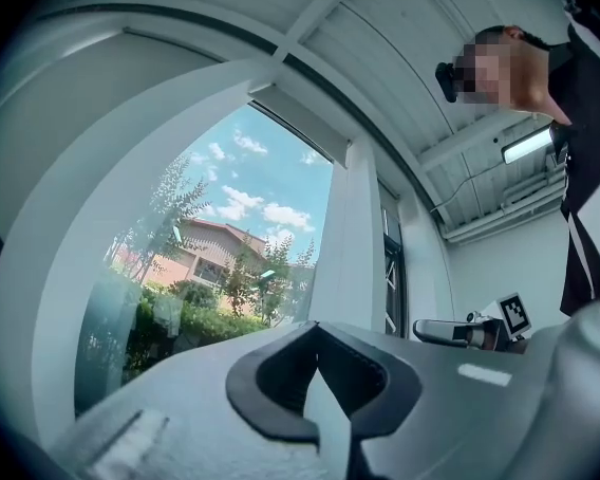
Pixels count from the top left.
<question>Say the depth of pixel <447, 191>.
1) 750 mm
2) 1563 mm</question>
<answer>2</answer>
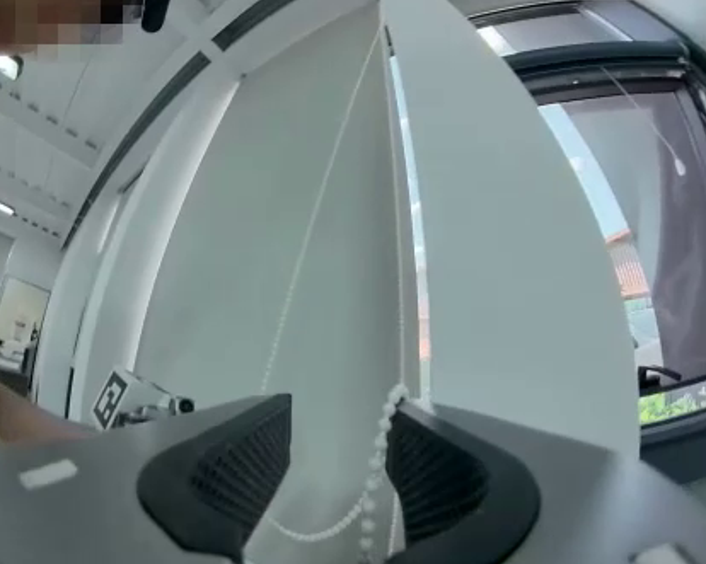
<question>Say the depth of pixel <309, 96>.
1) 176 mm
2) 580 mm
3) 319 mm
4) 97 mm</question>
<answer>2</answer>
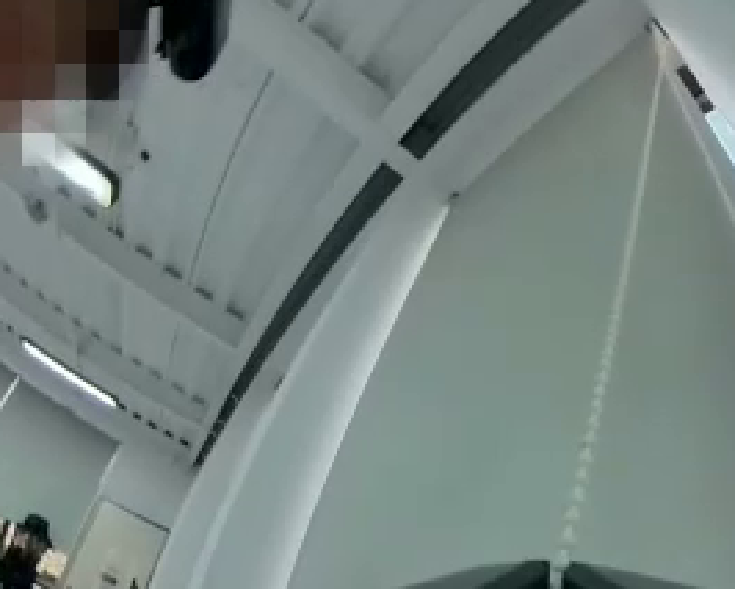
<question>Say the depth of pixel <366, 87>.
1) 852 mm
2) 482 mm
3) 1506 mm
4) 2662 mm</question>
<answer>3</answer>
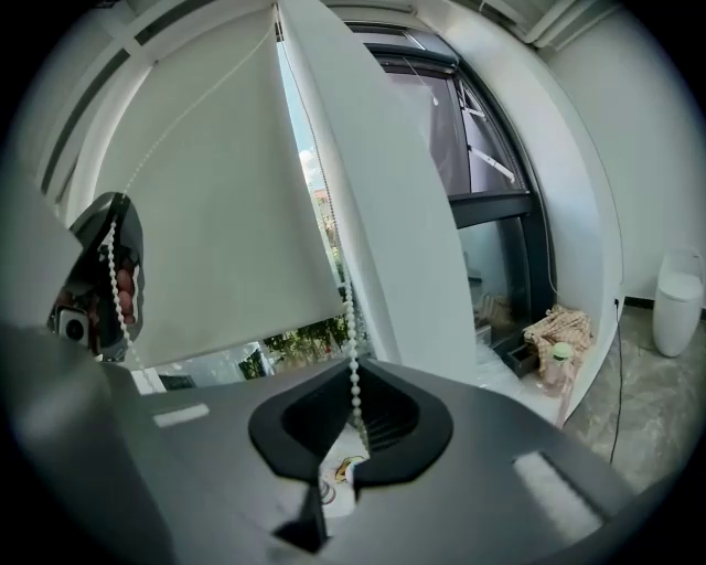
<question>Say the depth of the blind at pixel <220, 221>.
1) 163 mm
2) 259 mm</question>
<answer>2</answer>
